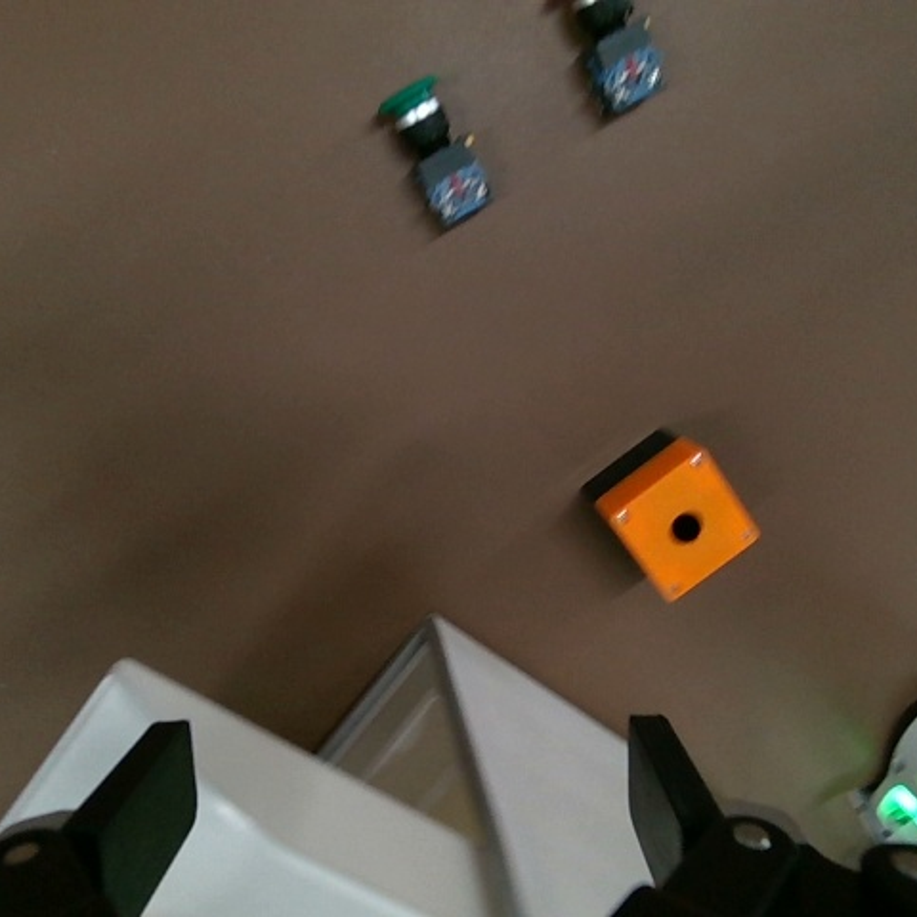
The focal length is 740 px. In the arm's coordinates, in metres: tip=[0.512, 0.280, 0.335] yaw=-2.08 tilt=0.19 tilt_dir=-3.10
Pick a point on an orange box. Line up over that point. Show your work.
Orange box: at (667, 501)
Going straight down, the gripper lands at: (387, 412)
Gap right in the picture ≈ 0.173 m
Gap up in the picture ≈ -0.051 m
Picture right, in the arm's axes = (cos(yaw), sin(yaw)) = (cos(-2.08), sin(-2.08)) = (-0.487, -0.873)
Picture up, in the arm's axes = (-sin(yaw), cos(yaw)) = (0.873, -0.487)
Move = gap right × picture right + gap up × picture up = 0.173 × (-0.487, -0.873) + (-0.051) × (0.873, -0.487) = (-0.129, -0.126) m
New position = tip + move = (0.512, 0.280) + (-0.129, -0.126) = (0.383, 0.154) m
Distance to move = √((-0.129)² + (-0.126)²) = 0.180 m
Lined up before the move (within 0.02 m)? 0.180 ≥ 0.02, so no
